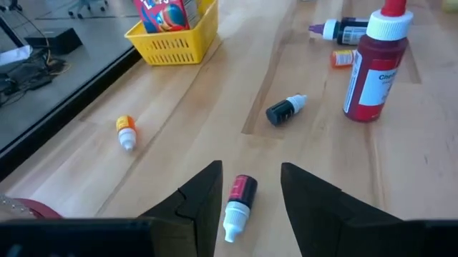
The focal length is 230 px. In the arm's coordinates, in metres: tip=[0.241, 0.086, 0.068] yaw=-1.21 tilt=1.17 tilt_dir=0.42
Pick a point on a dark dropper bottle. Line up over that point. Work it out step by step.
Dark dropper bottle: at (285, 111)
Spot straight below the gripper: (262, 236)
Gap right in the image ≈ 0.034 m
Gap up in the image ≈ 0.111 m
Image right, in the arm's axes = (cos(yaw), sin(yaw)) = (cos(-1.21), sin(-1.21)) = (0.353, -0.936)
Image up, in the arm's axes = (-sin(yaw), cos(yaw)) = (0.936, 0.353)
Move = gap right * image right + gap up * image up = 0.034 * (0.353, -0.936) + 0.111 * (0.936, 0.353) = (0.116, 0.007) m
Goal = tip + move = (0.241, 0.086) + (0.116, 0.007) = (0.357, 0.093) m
Length of the move = sqrt(0.116^2 + 0.007^2) = 0.116 m
Already lined up (within 0.02 m)? 0.116 >= 0.02, so no
